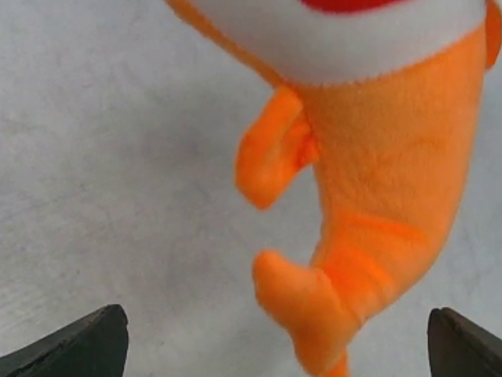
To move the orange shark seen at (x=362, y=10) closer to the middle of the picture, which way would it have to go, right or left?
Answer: left
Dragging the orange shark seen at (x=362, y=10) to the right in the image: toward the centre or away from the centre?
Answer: away from the centre
